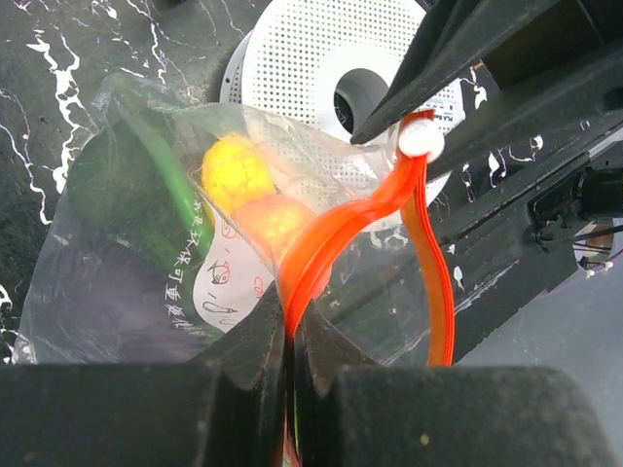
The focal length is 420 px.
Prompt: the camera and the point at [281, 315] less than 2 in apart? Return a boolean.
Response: false

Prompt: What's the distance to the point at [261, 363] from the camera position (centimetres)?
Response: 7.4

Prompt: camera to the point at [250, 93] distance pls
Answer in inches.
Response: 11.3

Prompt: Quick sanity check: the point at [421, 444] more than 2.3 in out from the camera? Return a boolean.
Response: false

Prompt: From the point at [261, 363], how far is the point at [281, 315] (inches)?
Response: 1.2

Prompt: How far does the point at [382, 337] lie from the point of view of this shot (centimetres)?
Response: 42.5

